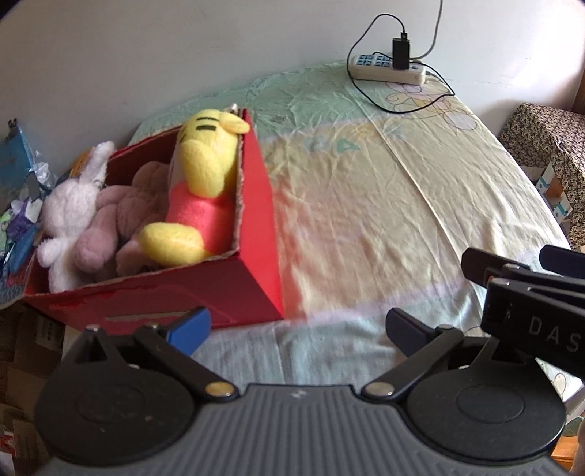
The depth of the spot at [468, 448] is 3.5cm.
The white rabbit plush at [69, 216] lies at roughly 18.7cm from the camera.
Of the pair the spot at [191, 369] and the pink plush at [120, 216], the one farther out is the pink plush at [120, 216].
